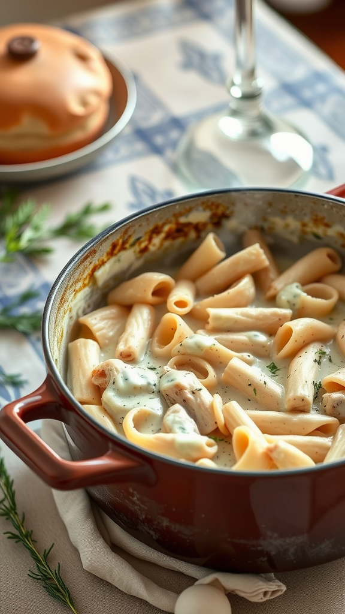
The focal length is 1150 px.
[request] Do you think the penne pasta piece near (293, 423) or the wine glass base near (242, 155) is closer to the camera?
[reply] The penne pasta piece.
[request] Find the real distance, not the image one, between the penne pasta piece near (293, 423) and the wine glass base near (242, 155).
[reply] 234 millimeters.
